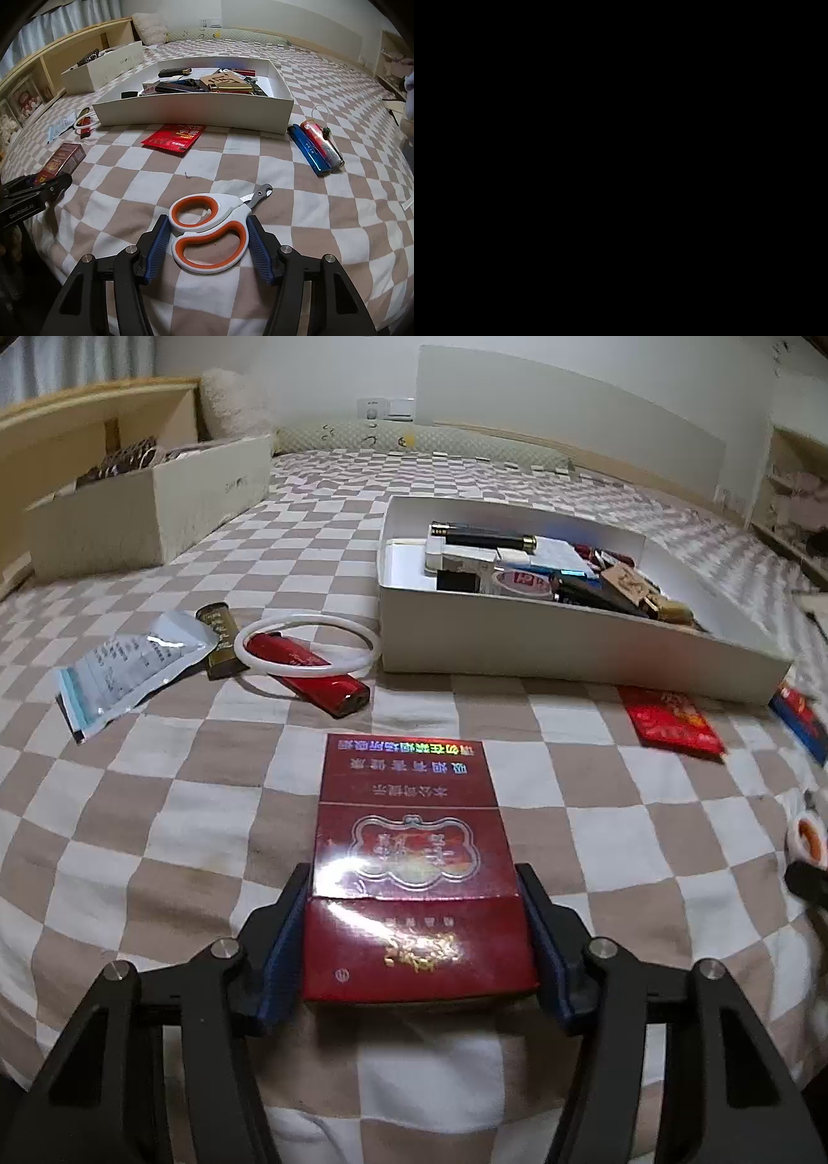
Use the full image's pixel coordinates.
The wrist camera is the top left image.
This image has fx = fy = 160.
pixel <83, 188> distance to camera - 144 millimeters
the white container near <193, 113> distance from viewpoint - 190 millimeters
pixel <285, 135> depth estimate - 183 millimeters
